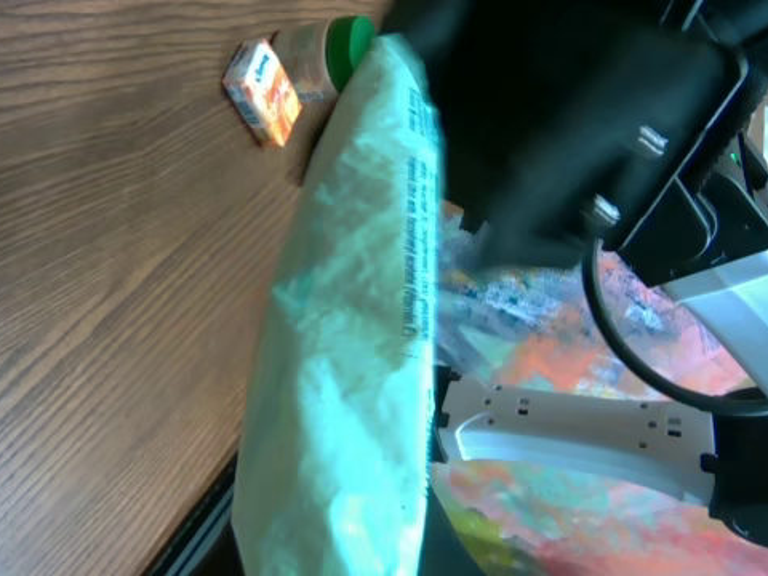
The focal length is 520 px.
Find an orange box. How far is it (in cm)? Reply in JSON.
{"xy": [256, 82], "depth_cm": 41.6}
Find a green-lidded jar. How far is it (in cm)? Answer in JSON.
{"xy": [320, 48], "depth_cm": 44.4}
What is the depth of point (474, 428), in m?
0.431
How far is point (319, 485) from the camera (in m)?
0.066
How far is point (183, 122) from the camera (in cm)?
38.5
